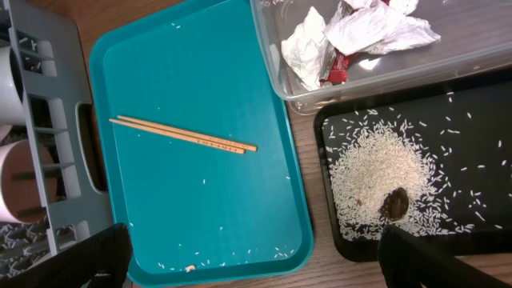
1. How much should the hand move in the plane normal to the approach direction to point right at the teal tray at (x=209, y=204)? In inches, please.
left: 2.7, down: 6.8
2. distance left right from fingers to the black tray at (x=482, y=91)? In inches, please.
right: 10.5
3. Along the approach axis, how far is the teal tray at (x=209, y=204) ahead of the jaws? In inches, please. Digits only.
9.5
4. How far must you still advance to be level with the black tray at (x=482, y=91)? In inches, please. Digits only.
9.0
